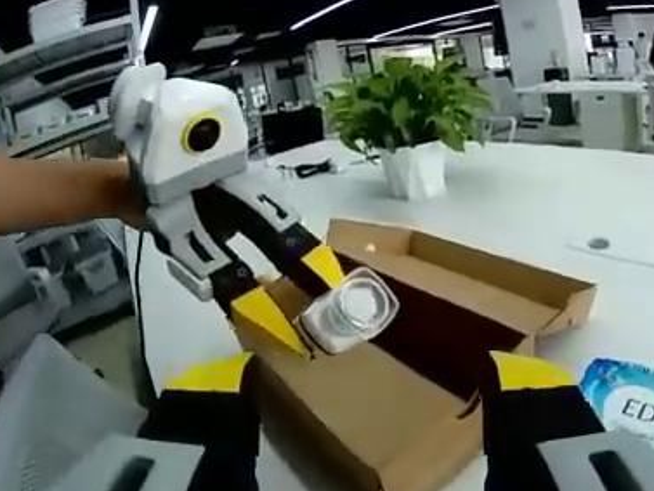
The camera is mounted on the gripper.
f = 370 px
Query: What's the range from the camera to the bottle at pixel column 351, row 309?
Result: approximately 17.1 centimeters
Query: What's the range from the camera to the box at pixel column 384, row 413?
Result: approximately 32.2 centimeters
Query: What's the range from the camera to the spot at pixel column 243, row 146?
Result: approximately 23.6 centimeters
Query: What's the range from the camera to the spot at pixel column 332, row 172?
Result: approximately 122.9 centimeters
